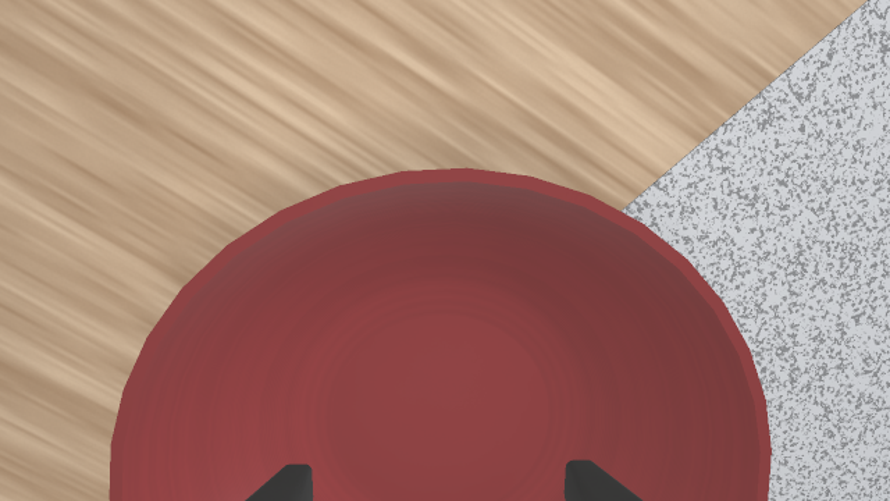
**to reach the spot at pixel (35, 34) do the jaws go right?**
No.

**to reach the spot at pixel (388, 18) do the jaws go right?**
No.

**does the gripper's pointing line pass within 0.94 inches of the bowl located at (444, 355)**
Yes.

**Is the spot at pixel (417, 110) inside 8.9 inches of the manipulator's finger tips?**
Yes.

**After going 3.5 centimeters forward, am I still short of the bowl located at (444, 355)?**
Yes.

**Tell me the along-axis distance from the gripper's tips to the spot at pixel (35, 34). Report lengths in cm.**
5.6 centimeters.

